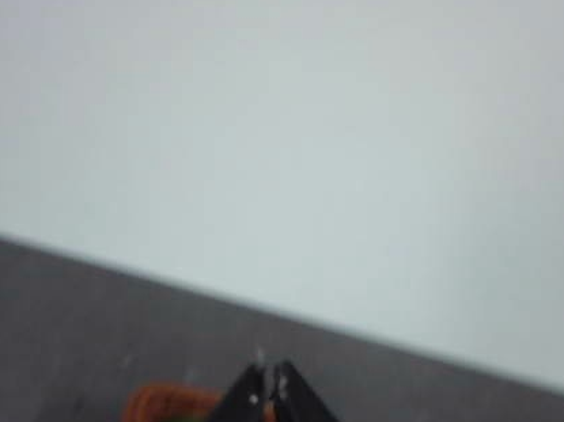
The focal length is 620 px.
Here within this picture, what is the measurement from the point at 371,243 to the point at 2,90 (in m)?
0.474

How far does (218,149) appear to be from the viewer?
73.5 cm

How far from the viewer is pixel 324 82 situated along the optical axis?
2.365ft

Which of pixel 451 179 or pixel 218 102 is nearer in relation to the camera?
pixel 218 102

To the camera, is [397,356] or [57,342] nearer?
[57,342]

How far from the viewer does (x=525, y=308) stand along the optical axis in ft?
2.820

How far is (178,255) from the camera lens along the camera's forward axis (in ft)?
2.552

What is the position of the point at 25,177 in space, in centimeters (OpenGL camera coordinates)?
(-30.0, 4.0, -72.2)

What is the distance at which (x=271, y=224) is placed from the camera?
77.6 centimetres

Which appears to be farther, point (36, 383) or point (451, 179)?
point (451, 179)

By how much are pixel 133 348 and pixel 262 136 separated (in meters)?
0.285

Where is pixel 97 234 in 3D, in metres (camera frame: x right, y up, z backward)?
(-0.227, -0.029, -0.757)

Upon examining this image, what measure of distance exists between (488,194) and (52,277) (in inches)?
21.25

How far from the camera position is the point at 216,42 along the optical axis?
0.694 meters

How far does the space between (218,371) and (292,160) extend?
0.873 ft

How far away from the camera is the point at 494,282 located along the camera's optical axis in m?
0.839

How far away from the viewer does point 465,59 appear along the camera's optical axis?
729mm

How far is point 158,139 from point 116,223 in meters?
0.119

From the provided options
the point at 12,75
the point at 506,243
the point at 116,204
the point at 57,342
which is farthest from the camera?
the point at 506,243

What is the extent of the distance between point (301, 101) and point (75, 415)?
1.373 feet

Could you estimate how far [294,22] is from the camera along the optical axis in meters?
0.695

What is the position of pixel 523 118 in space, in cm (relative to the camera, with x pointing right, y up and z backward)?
(29.3, 11.2, -76.0)

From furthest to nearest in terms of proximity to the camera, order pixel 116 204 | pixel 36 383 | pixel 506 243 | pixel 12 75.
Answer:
1. pixel 506 243
2. pixel 116 204
3. pixel 12 75
4. pixel 36 383
